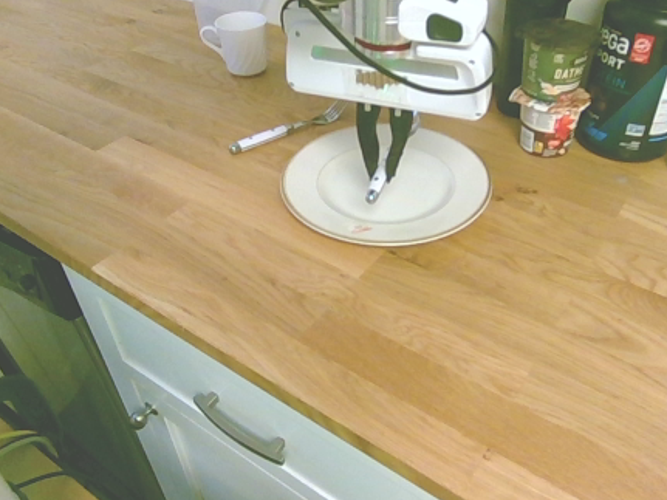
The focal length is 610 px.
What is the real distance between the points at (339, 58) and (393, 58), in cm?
5.3
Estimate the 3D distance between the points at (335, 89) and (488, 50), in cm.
15.1
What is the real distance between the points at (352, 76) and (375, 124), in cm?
5.8
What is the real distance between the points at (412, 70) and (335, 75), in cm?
7.7
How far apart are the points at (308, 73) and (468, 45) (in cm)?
16.1
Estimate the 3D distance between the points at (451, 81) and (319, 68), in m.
0.13
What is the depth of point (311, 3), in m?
0.56
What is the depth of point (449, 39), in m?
0.51
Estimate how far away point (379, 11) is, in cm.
50.3
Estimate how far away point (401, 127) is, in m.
0.61
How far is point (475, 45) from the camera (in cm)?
52.0
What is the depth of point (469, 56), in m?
0.52
